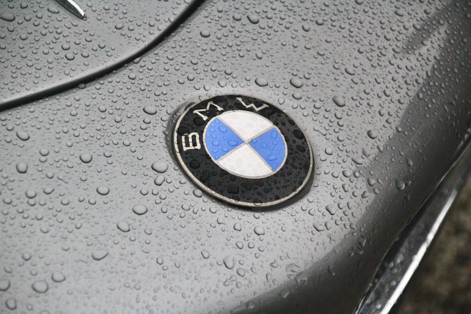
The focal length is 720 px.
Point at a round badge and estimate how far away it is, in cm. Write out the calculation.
Pixel: (243, 150)
Opposite edges: (175, 126), (310, 175)
Size in the image = √((310 - 175)² + (175 - 126)²) = 144 px
Physical size ≈ 7.8 cm
Depth = focal length · physical size / size in the image = 720 · 7.8 / 144 = 39.0 cm
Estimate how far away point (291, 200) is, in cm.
38.6
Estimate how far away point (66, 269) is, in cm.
34.0
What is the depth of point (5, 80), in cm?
39.3
